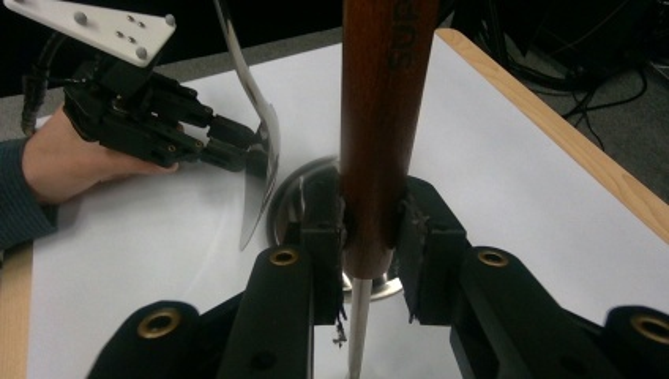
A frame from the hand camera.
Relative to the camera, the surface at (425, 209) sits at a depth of eight centimetres.
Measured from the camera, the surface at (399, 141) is eight centimetres away.
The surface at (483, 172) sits thirty-four centimetres from the camera.
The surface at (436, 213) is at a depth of eight centimetres.
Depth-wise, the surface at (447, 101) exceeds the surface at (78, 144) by thirteen centimetres.
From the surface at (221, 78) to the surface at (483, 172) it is thirty-two centimetres.
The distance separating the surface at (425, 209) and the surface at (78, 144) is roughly twenty-nine centimetres.
